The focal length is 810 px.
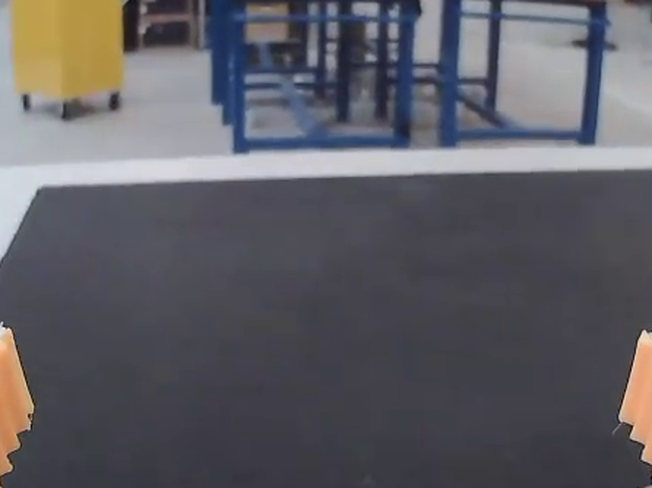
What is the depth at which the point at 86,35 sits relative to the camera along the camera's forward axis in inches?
159.00

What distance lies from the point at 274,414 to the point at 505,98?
3.961 m

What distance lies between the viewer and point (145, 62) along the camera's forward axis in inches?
225.76

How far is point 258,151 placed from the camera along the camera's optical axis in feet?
9.640

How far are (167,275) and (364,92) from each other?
145.65 inches

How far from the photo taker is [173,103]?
446.5cm

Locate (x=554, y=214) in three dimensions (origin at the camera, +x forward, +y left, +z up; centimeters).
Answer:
(89.1, -26.1, 3.3)

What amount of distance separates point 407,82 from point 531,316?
246.7 centimetres

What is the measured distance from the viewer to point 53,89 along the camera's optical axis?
13.374ft

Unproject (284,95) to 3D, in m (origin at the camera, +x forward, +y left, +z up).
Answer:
(4.362, 0.228, 0.809)

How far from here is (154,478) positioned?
442 mm

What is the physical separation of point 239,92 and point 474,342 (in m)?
2.479

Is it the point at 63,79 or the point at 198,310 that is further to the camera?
the point at 63,79

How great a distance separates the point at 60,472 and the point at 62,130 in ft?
12.433

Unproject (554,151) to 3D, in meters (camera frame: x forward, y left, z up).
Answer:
(1.145, -0.337, 0.135)

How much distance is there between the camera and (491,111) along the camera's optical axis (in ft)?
11.561

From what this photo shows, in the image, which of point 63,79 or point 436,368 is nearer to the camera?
point 436,368

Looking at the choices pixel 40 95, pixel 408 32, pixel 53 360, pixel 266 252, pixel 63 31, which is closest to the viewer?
pixel 53 360

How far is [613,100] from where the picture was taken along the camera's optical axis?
473.3cm

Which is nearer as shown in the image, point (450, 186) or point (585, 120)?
point (450, 186)

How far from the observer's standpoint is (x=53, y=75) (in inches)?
159.54

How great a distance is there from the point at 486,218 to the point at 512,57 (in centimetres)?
511.9

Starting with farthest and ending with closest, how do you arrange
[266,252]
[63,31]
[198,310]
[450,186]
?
[63,31] > [450,186] > [266,252] > [198,310]
